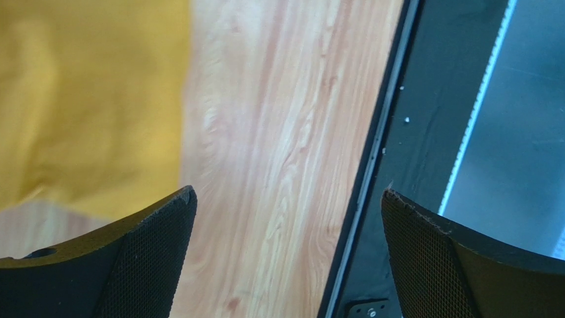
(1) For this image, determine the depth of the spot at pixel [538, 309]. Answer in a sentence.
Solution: That's 55 millimetres.
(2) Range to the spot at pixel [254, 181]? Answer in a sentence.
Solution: Its depth is about 314 millimetres.
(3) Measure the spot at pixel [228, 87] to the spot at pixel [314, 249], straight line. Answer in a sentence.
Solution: That's roughly 209 millimetres.
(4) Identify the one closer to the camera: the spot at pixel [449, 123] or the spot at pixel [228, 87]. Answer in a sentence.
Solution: The spot at pixel [228, 87] sits closer.
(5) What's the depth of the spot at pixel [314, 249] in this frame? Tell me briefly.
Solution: Looks like 370 millimetres.
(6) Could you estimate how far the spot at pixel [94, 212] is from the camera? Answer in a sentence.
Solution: The spot at pixel [94, 212] sits about 267 millimetres away.
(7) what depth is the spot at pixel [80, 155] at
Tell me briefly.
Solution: 249 millimetres or so.
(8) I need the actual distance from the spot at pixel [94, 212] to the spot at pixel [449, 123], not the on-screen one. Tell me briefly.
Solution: Just about 385 millimetres.
